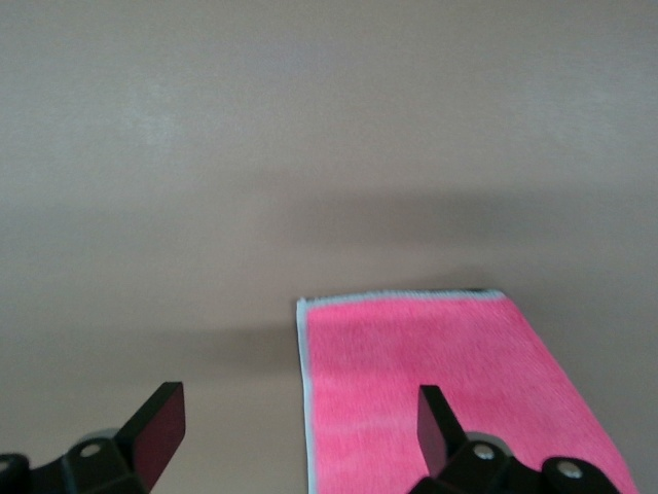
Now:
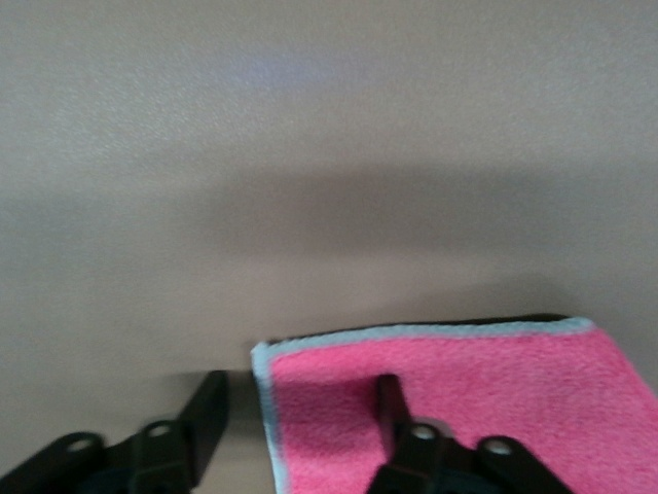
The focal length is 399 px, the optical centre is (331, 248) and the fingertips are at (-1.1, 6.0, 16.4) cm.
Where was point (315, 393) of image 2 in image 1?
[334, 334]
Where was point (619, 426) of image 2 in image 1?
[519, 359]
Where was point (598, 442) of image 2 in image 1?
[508, 370]
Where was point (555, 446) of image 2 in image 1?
[482, 374]
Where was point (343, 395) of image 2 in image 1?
[351, 336]
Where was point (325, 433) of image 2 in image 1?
[338, 360]
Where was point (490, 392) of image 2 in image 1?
[442, 337]
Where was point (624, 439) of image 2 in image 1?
[522, 368]
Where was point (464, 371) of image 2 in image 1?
[426, 322]
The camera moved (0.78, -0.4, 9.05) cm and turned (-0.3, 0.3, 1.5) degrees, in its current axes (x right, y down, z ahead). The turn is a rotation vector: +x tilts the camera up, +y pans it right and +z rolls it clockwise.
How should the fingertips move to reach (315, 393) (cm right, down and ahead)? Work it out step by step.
In image 1: (334, 334)
Lens distortion: small
Corrected for the turn = (334, 334) rotated by (0.3, -0.3, -1.5) degrees = (334, 332)
Disparity in y = 332 - 393 = -61 px
Pixels from centre = 332 - 248 = 84 px
Depth = (focal length * move down - pixels from centre * move ahead) / disparity = (399 * (-0.4) - 84 * 9.05) / (-61) = (-159.6 - 760.2) / (-61) = -919.8 / (-61) = 15.1 cm
Right of the camera = (x - centre x) * depth / focal length = (315 - 331) * 15.1 / 399 = -0.6 cm
Down from the camera = (y - centre y) * depth / focal length = (393 - 248) * 15.1 / 399 = 5.5 cm
Offset = (right, down, depth) - fingertips = (-0.6, 5.5, 15.1) - (-1.1, 6.0, 16.4) = (0.5, -0.5, -1.3) cm
Would closing now pinch that exact spot? yes
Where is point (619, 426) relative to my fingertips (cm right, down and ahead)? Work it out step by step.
In image 1: (519, 359)
Lens distortion: small
Corrected for the turn = (519, 359) rotated by (0.3, -0.3, -1.5) degrees = (519, 352)
Disparity in x = 519 - 619 = -100 px
Pixels from centre = 519 - 331 = 188 px
Depth = (focal length * move right - pixels from centre * move ahead) / disparity = (399 * 0.78 - 188 * 9.05) / (-100) = (311.22 - 1701.4) / (-100) = -1390.18 / (-100) = 13.9 cm
Right of the camera = (x - centre x) * depth / focal length = (619 - 331) * 13.9 / 399 = 10.0 cm
Down from the camera = (y - centre y) * depth / focal length = (426 - 248) * 13.9 / 399 = 6.2 cm
Offset = (right, down, depth) - fingertips = (10.0, 6.2, 13.9) - (-1.1, 6.0, 16.4) = (11.1, 0.2, -2.5) cm
Would closing now pinch that exact spot? no
